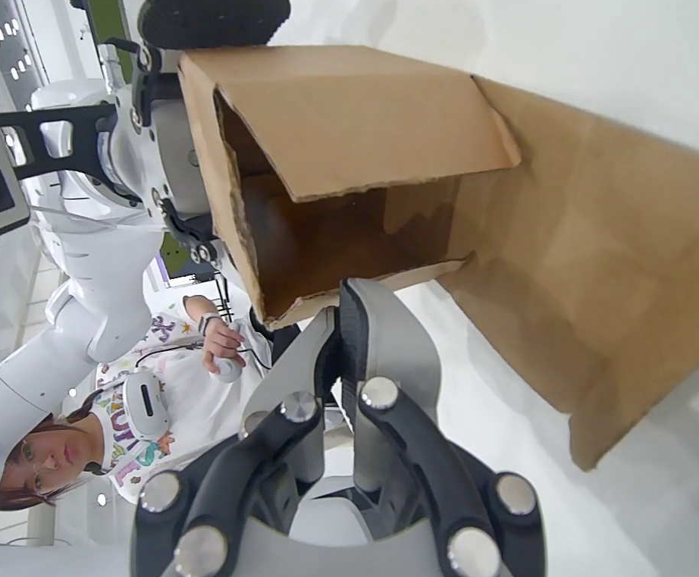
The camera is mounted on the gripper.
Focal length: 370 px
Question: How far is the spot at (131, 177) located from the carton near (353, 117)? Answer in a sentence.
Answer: The segment joining the spot at (131, 177) and the carton near (353, 117) has a length of 17.1cm.

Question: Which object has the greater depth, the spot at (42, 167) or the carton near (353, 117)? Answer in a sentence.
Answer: Of the spot at (42, 167) and the carton near (353, 117), the camera is farther from the spot at (42, 167).

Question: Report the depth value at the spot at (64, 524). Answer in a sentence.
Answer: The depth of the spot at (64, 524) is 395.3cm.

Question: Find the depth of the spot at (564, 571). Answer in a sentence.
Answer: In this image, the depth of the spot at (564, 571) is roughly 12.1cm.

